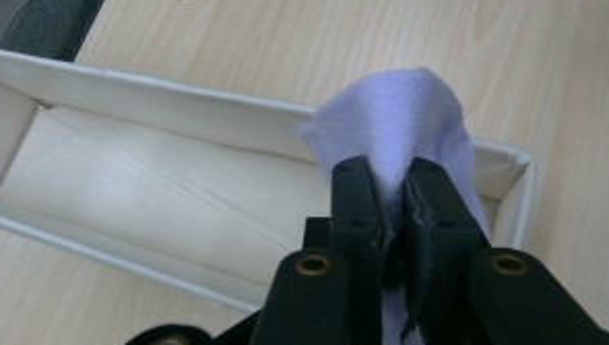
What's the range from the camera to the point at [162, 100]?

28.3 centimeters or so.

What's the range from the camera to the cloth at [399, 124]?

10.9 centimeters or so.

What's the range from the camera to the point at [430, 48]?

32.5 centimeters or so.

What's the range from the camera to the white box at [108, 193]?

35.5 centimeters or so.

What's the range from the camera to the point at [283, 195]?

31.2 centimeters or so.

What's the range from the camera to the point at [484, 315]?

6.3 centimeters or so.

